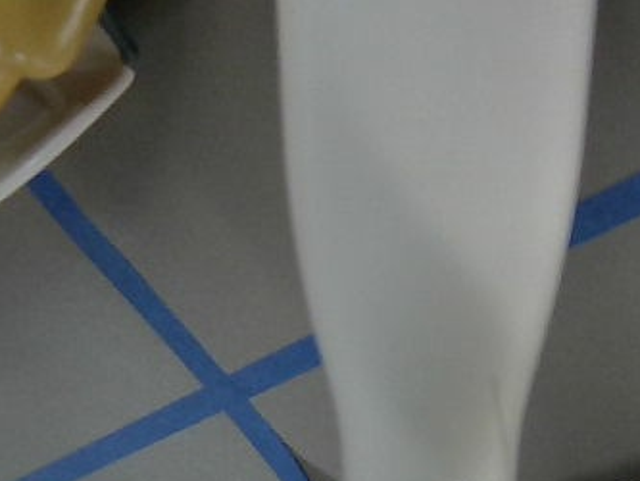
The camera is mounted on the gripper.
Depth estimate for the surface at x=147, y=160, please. 23.6 cm
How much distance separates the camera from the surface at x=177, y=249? 24.8 cm
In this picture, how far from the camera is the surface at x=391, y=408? 13.0 cm
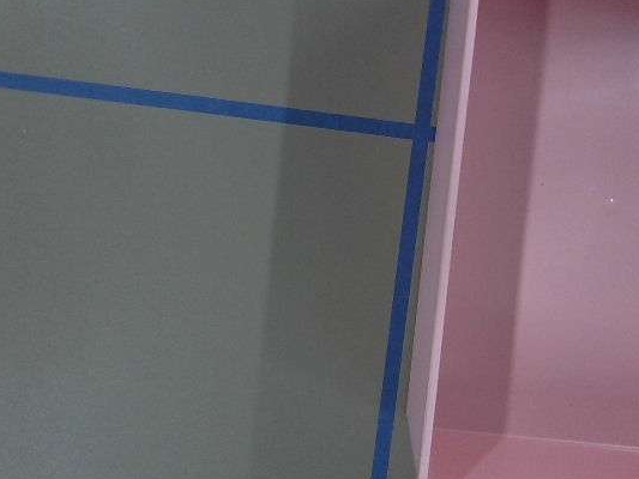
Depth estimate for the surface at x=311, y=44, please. 34.6 cm
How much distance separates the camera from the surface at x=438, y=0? 34.3 cm
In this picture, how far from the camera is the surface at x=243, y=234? 35.1 cm
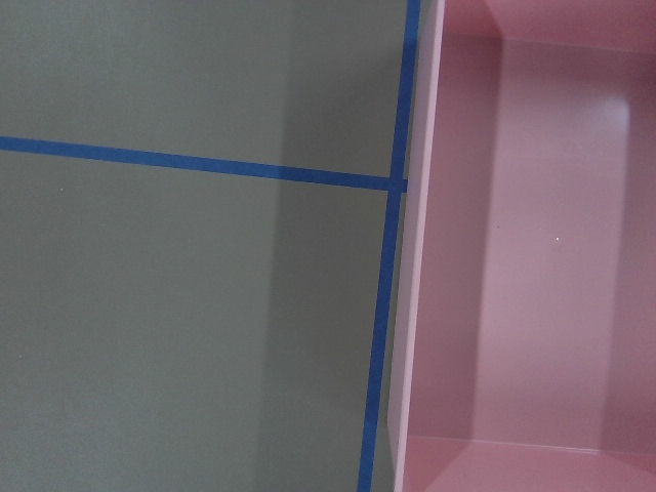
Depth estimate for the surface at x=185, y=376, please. 35.4 cm
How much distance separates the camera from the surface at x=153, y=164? 35.4 cm
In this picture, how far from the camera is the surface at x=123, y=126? 35.3 cm
